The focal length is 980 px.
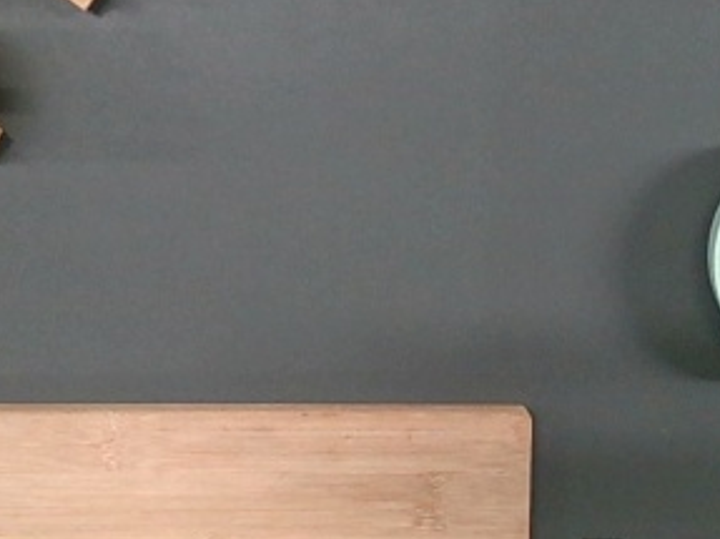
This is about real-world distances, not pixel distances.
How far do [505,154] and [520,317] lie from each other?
9.4 centimetres

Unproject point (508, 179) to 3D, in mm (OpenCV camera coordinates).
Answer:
(83, -51, 547)

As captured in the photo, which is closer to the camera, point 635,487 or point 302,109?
point 302,109

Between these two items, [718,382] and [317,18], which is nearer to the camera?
[317,18]

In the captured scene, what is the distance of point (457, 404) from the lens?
0.567 m

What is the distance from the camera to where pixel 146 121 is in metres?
0.540

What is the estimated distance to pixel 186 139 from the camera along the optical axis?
542mm

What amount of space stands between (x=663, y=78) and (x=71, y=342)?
36.7cm

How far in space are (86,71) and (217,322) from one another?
15.8 centimetres

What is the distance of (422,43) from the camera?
21.06 inches

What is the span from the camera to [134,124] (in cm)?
54.0

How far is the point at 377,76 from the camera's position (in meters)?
0.538

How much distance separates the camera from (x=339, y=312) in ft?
1.831

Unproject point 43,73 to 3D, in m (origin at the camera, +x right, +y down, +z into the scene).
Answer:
(-0.175, -0.109, 0.535)

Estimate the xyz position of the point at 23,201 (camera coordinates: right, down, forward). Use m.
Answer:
(-0.190, -0.038, 0.546)

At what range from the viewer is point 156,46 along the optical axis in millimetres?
533

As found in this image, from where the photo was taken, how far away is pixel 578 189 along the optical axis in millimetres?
549

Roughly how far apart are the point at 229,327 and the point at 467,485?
0.164 metres

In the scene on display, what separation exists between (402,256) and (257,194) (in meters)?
0.089

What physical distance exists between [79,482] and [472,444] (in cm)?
22.7
